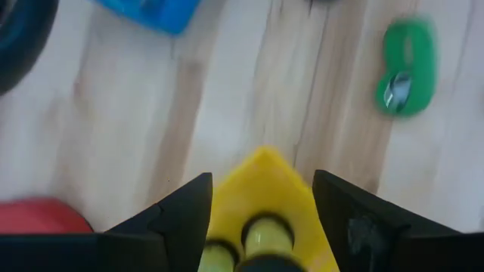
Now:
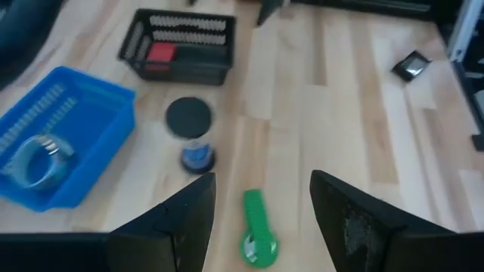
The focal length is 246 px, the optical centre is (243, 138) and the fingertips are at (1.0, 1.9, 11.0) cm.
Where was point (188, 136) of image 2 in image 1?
out of view
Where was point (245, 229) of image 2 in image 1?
[385, 73]
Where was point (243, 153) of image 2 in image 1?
out of view
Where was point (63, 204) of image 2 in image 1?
[163, 27]
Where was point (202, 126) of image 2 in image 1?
out of view
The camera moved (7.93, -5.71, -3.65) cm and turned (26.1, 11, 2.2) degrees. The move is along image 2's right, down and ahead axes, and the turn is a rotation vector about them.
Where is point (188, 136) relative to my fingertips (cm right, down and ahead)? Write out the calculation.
Same point in image 1: out of view, so can't triangulate
Depth ≈ 22.1 cm
Right of the camera = (x − centre x) × depth / focal length = (188 − 243) × 22.1 / 246 = -4.9 cm
Down from the camera = (y − centre y) × depth / focal length = (136 − 138) × 22.1 / 246 = -0.2 cm
From the fingertips = (right, down, depth) − fingertips = (-4.9, -0.2, 22.1) − (1.0, 1.9, 11.0) = (-5.9, -2.1, 11.1) cm
Between the fingers? no
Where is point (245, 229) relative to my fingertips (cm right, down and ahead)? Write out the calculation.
Same point in image 1: (385, 73)
Lens distortion: small
Without the rotation = (385, 73) rotated by (-26.1, -11, -2.2) degrees = (325, 184)
Shift in x = 325 − 245 = 80 px
Pixels from centre = 325 − 243 = 82 px
Depth = (focal length × move right − pixels from centre × move ahead) / shift = (246 × 7.93 − 82 × (-3.65)) / 80 = (1950.78 − (-299.3)) / 80 = 2250.08 / 80 = 28.1 cm
Right of the camera = (x − centre x) × depth / focal length = (245 − 243) × 28.1 / 246 = 0.2 cm
Down from the camera = (y − centre y) × depth / focal length = (229 − 138) × 28.1 / 246 = 10.4 cm
From the fingertips = (right, down, depth) − fingertips = (0.2, 10.4, 28.1) − (1.0, 1.9, 11.0) = (-0.8, 8.5, 17.1) cm
Between the fingers? no
